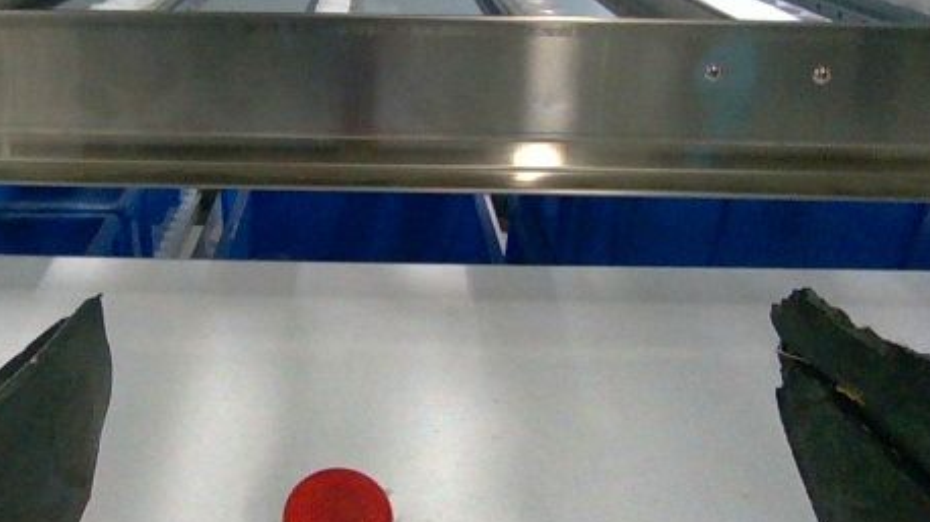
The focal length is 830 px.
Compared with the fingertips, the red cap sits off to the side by 17 mm to the left.
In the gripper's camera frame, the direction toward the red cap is down.
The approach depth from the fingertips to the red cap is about 106 mm.
